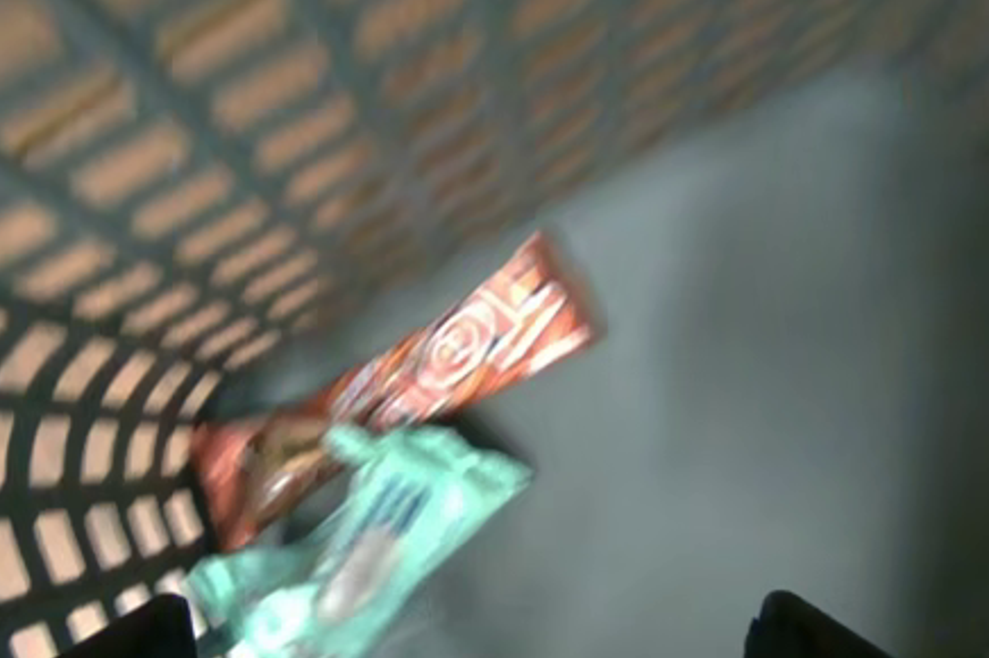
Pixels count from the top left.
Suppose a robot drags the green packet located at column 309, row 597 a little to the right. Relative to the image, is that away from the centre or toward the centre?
toward the centre
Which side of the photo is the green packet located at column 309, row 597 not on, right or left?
right
